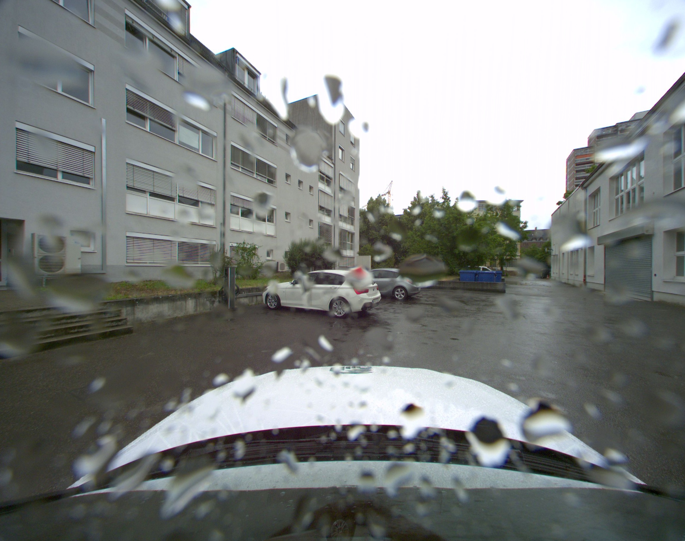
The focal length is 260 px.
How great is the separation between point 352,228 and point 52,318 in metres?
28.4

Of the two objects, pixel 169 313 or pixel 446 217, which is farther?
pixel 446 217

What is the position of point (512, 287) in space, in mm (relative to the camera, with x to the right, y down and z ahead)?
(12868, 1436, 19982)

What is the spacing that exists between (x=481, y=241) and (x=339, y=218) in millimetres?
14819

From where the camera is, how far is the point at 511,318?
763cm

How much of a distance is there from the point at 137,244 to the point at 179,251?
179 centimetres

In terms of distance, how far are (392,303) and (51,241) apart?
12.1m

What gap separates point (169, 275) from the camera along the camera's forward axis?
12.4 meters

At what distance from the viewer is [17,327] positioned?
458 cm

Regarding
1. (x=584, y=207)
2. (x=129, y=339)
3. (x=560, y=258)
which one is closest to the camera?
(x=129, y=339)

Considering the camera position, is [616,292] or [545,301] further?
[616,292]

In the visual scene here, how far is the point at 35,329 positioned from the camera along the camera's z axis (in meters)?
4.77

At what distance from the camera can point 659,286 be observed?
11.6 metres

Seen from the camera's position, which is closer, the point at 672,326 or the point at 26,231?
the point at 672,326

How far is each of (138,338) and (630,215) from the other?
22.4 m

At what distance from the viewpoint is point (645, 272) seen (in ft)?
41.6

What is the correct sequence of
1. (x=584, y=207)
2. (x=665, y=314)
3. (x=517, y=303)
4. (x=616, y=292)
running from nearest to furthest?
(x=665, y=314), (x=517, y=303), (x=616, y=292), (x=584, y=207)

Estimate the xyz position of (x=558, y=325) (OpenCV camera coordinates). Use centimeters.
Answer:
(561, 147, 680)

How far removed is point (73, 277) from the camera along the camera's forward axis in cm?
891

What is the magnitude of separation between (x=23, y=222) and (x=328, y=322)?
1081 centimetres

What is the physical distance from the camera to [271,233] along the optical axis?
62.4 feet

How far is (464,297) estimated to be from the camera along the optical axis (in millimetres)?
12991

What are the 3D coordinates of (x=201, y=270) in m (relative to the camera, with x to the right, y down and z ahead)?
(-7.89, 0.07, 13.91)
